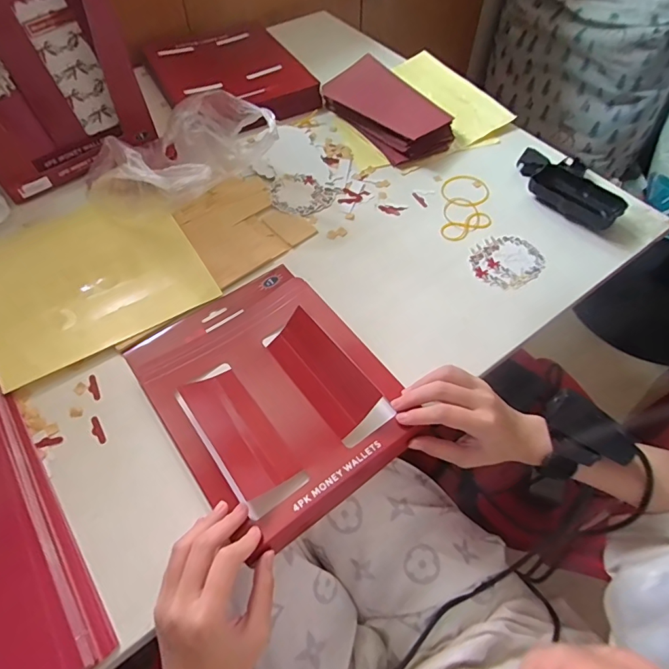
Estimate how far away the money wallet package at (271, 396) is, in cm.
41.6
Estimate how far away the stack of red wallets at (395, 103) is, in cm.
63.5
